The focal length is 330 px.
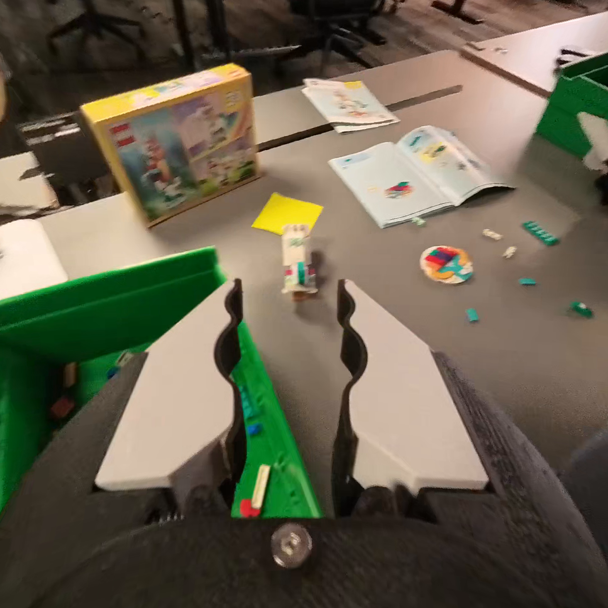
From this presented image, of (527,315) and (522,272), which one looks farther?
(522,272)

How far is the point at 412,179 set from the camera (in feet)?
1.754

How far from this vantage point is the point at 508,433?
72mm

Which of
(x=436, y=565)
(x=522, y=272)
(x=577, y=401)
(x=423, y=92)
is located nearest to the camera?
(x=436, y=565)

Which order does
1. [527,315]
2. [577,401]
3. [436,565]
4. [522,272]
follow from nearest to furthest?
[436,565] < [577,401] < [527,315] < [522,272]

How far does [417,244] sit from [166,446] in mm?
449

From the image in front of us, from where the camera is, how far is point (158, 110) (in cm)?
37.4

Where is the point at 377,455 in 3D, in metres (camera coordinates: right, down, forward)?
(0.015, 0.031, 0.067)

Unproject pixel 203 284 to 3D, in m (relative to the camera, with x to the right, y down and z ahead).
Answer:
(-0.099, -0.018, 0.326)

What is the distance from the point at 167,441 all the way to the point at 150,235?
0.440 m

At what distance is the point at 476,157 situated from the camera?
589 mm

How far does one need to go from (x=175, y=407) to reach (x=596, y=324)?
19.31 inches

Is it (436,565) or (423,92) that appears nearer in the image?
(436,565)

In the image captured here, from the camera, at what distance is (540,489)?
0.062 meters

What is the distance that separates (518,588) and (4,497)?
32.0 centimetres

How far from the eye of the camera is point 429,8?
3235 millimetres

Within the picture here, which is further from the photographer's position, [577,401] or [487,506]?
[577,401]

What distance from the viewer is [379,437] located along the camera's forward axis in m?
0.070

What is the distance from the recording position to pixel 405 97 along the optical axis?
0.708 meters

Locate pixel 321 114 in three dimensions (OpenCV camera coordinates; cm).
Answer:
(3.3, -35.9, 65.6)

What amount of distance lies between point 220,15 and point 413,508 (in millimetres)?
2578

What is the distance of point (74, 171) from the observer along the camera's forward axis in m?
0.537

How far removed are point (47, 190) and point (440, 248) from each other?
1.893 ft
